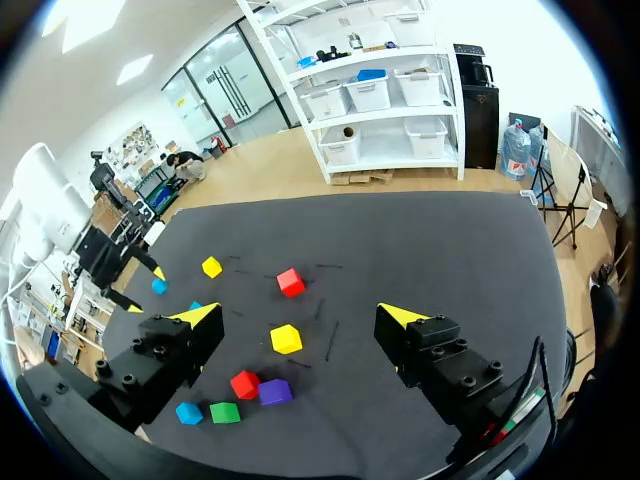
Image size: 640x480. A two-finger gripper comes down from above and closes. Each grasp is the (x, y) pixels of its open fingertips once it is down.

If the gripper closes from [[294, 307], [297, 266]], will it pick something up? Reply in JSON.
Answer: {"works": true}

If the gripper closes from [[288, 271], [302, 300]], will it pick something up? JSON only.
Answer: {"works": true}

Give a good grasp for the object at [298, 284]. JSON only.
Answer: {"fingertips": [[279, 292], [308, 278]]}

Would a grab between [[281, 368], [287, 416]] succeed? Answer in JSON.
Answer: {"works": true}

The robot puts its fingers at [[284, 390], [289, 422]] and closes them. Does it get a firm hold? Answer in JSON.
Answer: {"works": false, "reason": "finger_hits_object"}

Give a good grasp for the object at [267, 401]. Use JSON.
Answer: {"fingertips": [[274, 378], [285, 408]]}

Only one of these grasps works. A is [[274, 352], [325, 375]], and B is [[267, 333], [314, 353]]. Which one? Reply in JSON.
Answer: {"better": "B", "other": "slips"}

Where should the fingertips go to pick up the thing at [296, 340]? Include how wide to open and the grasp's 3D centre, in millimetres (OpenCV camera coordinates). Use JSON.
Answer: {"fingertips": [[287, 323], [295, 359]], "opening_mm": 59, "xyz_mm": [-21, 151, 268]}

